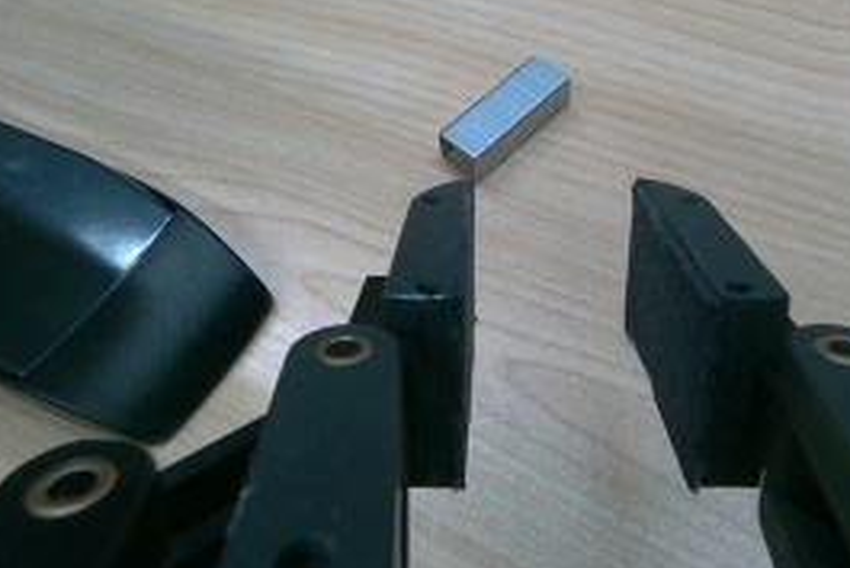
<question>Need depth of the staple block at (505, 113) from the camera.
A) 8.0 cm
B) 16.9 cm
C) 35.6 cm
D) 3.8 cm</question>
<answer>B) 16.9 cm</answer>
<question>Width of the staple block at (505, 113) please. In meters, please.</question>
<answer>0.015 m</answer>
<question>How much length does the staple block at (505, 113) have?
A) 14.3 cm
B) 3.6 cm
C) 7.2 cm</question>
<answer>B) 3.6 cm</answer>
